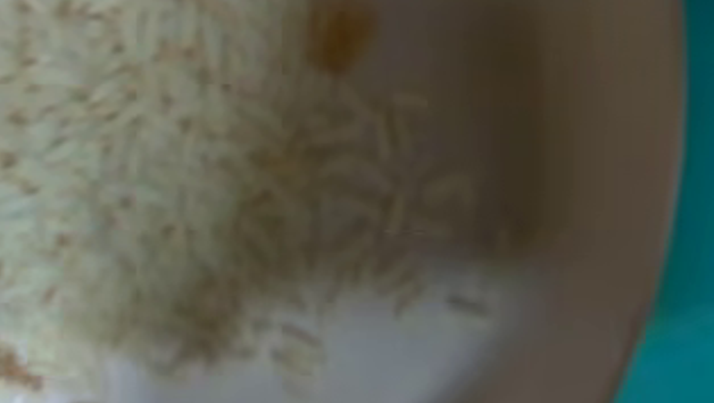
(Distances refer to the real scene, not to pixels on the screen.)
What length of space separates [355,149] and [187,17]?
0.027 metres

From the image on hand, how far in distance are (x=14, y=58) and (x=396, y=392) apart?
0.070 meters

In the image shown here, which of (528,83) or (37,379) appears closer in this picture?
(528,83)

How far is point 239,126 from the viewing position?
10.1cm

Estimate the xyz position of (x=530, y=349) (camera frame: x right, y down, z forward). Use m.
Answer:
(0.025, 0.021, 0.104)

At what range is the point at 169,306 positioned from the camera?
4.46 inches

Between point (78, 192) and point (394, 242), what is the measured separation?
4.5 cm

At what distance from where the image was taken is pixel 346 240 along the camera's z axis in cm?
10.4

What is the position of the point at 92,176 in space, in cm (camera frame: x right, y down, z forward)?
(-3.6, -0.3, 10.6)

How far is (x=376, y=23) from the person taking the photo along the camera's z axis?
0.305 ft

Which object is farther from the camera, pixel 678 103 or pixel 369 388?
pixel 369 388

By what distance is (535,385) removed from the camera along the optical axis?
10.5 cm

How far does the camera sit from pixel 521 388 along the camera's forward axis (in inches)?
4.17

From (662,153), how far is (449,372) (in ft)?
0.145

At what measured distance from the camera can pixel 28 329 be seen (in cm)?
11.9

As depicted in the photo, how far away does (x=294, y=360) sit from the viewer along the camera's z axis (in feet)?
0.371

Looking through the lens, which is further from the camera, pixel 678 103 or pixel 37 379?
pixel 37 379

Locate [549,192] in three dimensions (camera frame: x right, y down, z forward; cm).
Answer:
(2.6, -0.1, 9.7)

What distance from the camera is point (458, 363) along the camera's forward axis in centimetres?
10.8

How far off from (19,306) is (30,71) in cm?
3.7
